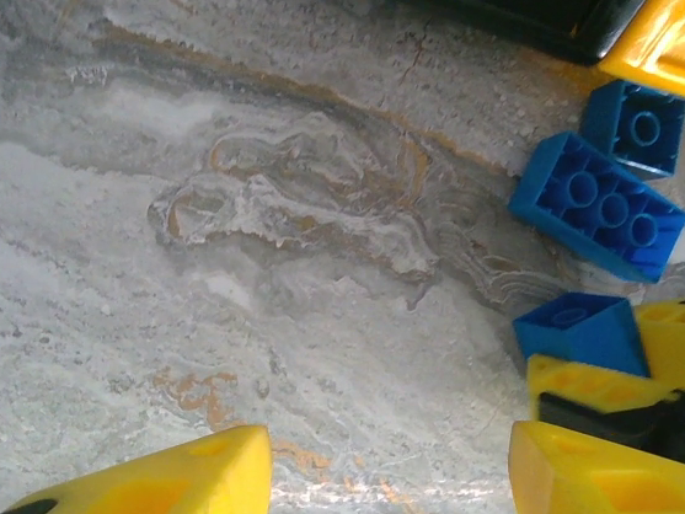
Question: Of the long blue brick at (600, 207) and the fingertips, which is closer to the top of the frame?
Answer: The long blue brick at (600, 207).

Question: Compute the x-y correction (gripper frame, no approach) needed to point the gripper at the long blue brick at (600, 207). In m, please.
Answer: 0.080 m right, 0.015 m up.

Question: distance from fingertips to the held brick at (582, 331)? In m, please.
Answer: 0.108 m.

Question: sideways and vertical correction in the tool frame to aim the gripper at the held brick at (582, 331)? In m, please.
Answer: 0.070 m right, 0.023 m down.

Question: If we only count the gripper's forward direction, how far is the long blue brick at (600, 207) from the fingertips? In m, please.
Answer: 0.106 m.

